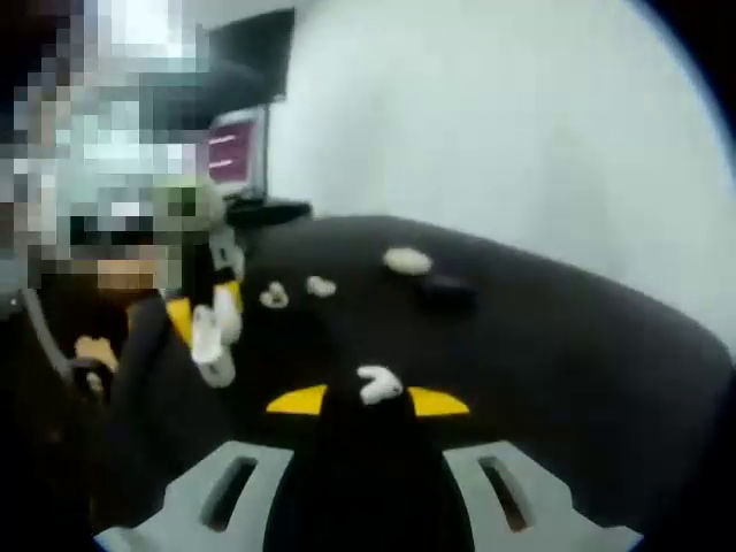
Depth to the white earphone located at [377, 383], please.
about 12.4 centimetres
how far the dark case located at [446, 289] from the spot at [452, 319]
about 3.1 centimetres
What's the distance from my viewpoint to the dark case located at [446, 289]?
about 22.5 centimetres
Camera distance of the spot at [452, 319]?
about 20.8 centimetres
How far does the camera sit from the table located at [552, 357]?
about 14.5 centimetres
the camera and the spot at [547, 232] less than 70 centimetres apart? Reply YES or NO.
YES
Is the spot at [429, 83] farther from the camera than the spot at [322, 313], or is it the other way around?
the spot at [429, 83]
